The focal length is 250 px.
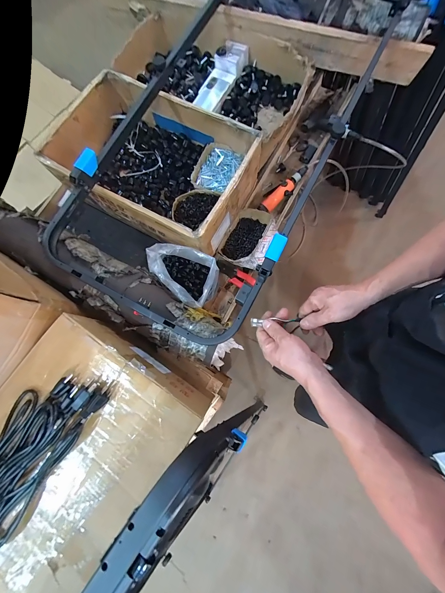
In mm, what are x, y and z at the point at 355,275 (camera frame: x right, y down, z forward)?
(759, -121, 1443)

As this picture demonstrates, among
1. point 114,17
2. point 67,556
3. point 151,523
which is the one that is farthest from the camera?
point 114,17

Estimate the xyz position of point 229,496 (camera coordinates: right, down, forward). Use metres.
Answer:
(0.035, 0.966, 1.221)

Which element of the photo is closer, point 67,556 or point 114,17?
point 67,556

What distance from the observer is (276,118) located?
2.888ft

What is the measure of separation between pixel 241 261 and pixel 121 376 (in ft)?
1.383

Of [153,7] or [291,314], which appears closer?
[153,7]

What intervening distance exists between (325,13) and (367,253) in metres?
1.014

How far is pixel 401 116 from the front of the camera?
3.268 feet

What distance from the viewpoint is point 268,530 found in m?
1.181

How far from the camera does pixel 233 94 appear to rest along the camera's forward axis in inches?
33.97

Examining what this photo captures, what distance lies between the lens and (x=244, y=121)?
0.861 m

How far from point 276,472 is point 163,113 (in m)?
1.607

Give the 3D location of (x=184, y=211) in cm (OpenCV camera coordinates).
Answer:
(-11.1, -24.8, 73.8)

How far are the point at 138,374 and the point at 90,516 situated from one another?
0.762ft

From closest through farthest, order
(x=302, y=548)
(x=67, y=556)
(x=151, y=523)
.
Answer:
(x=151, y=523)
(x=67, y=556)
(x=302, y=548)

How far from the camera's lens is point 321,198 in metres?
1.494

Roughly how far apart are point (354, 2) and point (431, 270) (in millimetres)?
893

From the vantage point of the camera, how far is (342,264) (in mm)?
1432

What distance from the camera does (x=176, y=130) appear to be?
825mm

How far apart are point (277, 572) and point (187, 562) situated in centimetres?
41.3

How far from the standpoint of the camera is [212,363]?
558mm

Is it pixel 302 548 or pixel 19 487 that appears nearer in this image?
pixel 19 487
